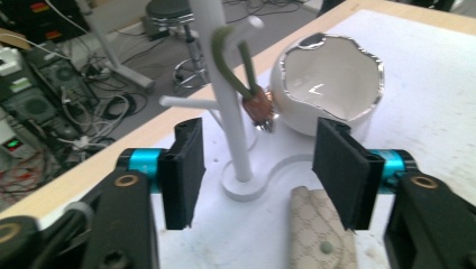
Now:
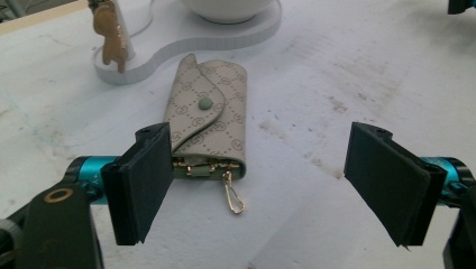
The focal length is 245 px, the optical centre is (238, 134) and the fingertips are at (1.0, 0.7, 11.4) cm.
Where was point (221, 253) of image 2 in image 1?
out of view
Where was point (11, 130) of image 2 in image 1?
[176, 246]
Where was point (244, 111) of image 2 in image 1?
[353, 242]
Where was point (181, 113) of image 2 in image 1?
[307, 254]
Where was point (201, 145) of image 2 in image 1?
out of view
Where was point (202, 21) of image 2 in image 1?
[300, 137]
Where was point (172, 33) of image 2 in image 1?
[277, 150]
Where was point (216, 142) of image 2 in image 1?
out of view
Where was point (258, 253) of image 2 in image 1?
out of view
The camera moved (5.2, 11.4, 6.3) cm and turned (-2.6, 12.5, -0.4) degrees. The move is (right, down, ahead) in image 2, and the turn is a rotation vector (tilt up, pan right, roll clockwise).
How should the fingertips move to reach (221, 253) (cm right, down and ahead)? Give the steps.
Match in image 1: out of view, so can't triangulate
Estimated depth ~ 14.3 cm
Right of the camera = (x - centre x) * depth / focal length = (221 - 238) * 14.3 / 245 = -1.0 cm
Down from the camera = (y - centre y) * depth / focal length = (253 - 134) * 14.3 / 245 = 6.9 cm
From the fingertips = (right, down, depth) - fingertips = (-1.0, 6.9, 14.3) - (1.0, 0.7, 11.4) = (-2.0, 6.2, 2.9) cm
Is that point where the fingertips would close? no
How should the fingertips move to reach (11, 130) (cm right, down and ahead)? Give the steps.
Match in image 1: (176, 246)
Lens distortion: small
Without the rotation = (176, 246) rotated by (2.6, -12.5, 0.4) degrees = (116, 241)
Disparity in y = 241 - 130 = 111 px
Pixels from centre = 241 - 134 = 107 px
Depth = (focal length * move down - pixels from centre * move ahead) / disparity = (245 * 11.4 - 107 * 6.3) / 111 = (2793 - 674.1) / 111 = 2118.9 / 111 = 19.1 cm
Right of the camera ~ -17.9 cm
Down from the camera ~ -0.3 cm
From the fingertips = (right, down, depth) - fingertips = (-17.9, -0.3, 19.1) - (1.0, 0.7, 11.4) = (-18.9, -1.0, 7.7) cm
Is that point where the fingertips would close? no
